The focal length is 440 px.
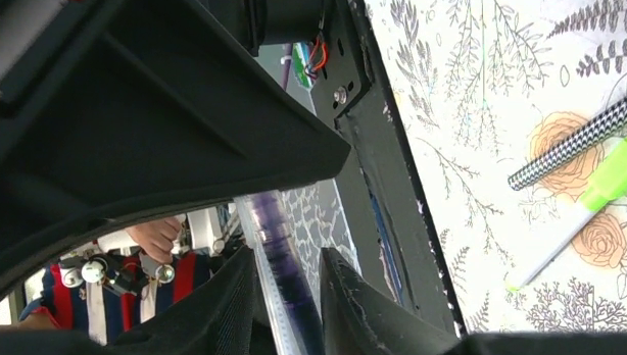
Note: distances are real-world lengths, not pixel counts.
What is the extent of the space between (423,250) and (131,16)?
270 mm

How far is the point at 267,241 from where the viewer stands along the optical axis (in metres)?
0.130

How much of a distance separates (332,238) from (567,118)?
0.976ft

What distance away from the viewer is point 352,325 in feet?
0.254

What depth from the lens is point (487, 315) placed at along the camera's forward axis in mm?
278

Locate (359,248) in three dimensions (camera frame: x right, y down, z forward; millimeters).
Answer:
(43, 67, 419)

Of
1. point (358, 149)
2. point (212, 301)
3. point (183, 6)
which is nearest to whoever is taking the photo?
point (212, 301)

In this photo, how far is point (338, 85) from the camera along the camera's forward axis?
15.50 inches

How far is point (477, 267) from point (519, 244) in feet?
0.134

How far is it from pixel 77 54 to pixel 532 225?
22.5 centimetres

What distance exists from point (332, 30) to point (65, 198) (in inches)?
12.91

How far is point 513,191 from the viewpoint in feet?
0.804

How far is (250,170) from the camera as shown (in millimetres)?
125

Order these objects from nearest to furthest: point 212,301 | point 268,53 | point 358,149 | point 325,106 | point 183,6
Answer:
point 212,301 < point 183,6 < point 358,149 < point 325,106 < point 268,53

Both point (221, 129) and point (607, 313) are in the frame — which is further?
point (607, 313)

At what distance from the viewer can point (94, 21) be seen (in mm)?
98

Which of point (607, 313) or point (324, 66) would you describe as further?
point (324, 66)

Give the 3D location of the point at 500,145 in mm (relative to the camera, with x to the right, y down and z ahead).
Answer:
(102, -17, 248)

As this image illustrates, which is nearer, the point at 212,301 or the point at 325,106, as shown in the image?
the point at 212,301

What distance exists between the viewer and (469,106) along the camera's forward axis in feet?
0.870

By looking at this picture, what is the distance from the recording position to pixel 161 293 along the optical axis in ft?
3.386

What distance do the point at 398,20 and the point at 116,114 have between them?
0.250 m

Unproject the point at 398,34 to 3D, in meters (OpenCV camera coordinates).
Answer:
(0.059, -0.100, 0.316)
